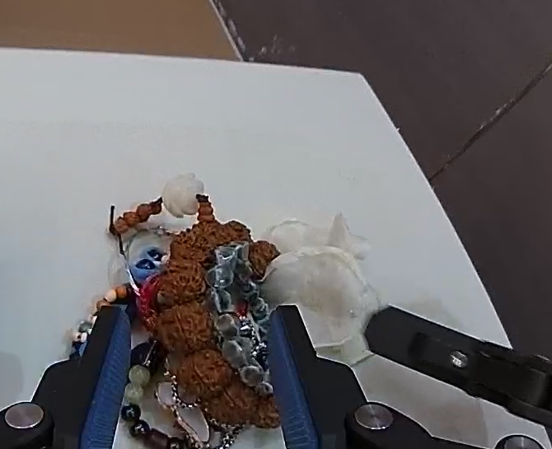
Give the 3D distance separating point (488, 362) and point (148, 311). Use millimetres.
The distance of point (488, 362) from point (148, 311) is about 124mm.
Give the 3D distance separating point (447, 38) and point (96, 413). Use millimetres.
The distance of point (447, 38) from point (96, 413) is about 761mm.
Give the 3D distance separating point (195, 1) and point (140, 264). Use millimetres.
The distance of point (195, 1) from point (140, 264) is about 1116mm.
